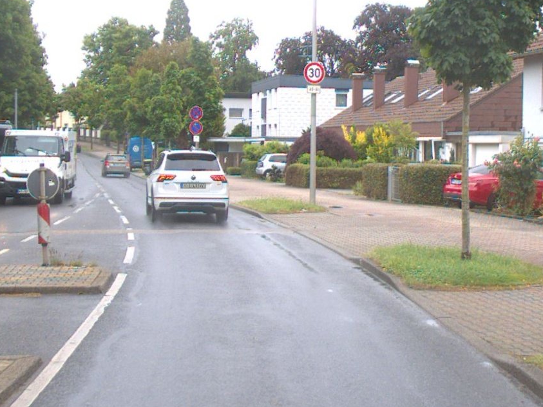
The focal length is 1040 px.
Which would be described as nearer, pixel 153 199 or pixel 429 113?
pixel 153 199

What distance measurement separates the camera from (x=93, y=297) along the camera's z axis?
11596 mm

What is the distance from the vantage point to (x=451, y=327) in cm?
995

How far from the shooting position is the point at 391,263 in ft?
47.3

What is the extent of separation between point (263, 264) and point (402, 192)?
17744mm

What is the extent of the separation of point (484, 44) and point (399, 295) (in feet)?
13.7

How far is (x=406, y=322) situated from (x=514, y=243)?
8.54m

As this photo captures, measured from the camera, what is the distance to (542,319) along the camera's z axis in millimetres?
10602

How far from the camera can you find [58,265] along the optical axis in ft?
46.1

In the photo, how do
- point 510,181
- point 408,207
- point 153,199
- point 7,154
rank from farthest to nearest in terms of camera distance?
point 7,154
point 408,207
point 510,181
point 153,199

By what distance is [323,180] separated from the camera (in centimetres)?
4665

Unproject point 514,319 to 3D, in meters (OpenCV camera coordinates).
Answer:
(2.46, 1.12, 10.46)

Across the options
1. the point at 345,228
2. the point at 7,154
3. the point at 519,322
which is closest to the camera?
the point at 519,322

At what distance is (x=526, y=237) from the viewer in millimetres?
19436

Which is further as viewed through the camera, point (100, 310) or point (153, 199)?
point (153, 199)

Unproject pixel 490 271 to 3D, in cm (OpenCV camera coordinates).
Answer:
(281, 83, 1326)

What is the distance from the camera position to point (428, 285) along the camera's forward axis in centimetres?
1272

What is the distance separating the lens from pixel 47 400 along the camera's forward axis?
682cm

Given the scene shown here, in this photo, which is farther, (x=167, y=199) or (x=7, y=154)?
(x=7, y=154)

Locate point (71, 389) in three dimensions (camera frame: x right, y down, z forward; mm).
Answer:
(-1343, 1197, 7131)

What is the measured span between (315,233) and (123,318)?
10.8 m

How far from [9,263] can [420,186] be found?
18.2 meters

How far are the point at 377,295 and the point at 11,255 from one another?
6.94 m
